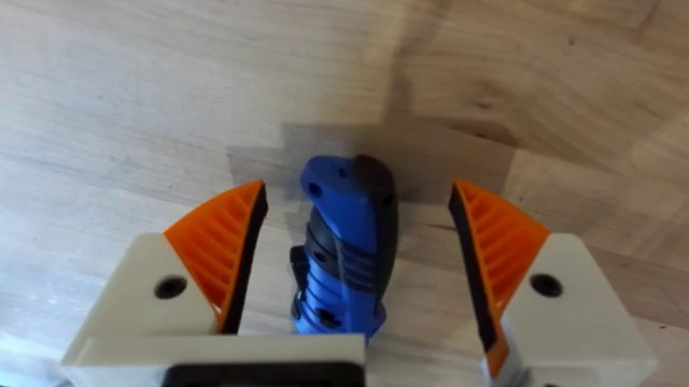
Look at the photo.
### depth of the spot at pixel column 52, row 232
About 255 millimetres.

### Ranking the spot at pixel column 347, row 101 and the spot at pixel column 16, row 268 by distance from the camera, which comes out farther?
It would be the spot at pixel column 16, row 268.

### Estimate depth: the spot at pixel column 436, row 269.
243 millimetres from the camera.

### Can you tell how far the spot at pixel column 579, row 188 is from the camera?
It's 197 millimetres away.

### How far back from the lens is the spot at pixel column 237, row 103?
186 millimetres or so.

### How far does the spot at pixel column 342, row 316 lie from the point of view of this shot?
217 millimetres.

